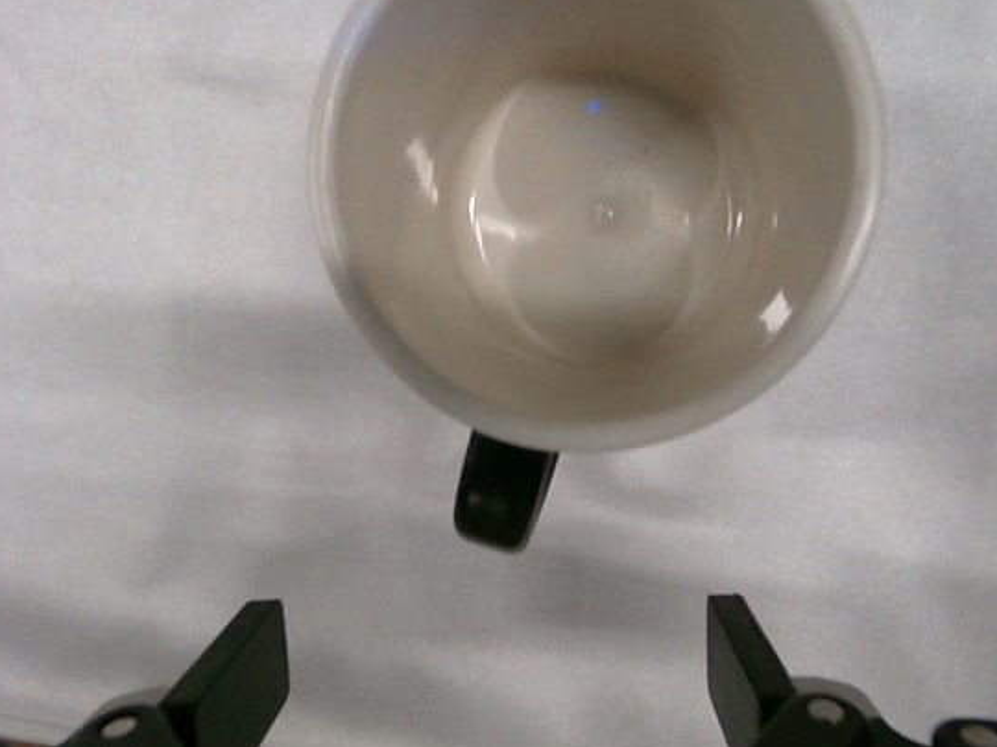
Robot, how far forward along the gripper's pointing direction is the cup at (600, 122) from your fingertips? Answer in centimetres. 4.6 cm
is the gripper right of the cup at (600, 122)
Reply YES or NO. NO
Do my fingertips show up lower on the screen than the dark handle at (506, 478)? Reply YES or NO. YES
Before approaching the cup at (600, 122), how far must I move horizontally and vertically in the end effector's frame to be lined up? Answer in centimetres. right 2.7 cm; up 11.7 cm
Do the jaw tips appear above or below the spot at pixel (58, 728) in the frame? above
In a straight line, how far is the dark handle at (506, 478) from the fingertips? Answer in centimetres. 3.2 cm
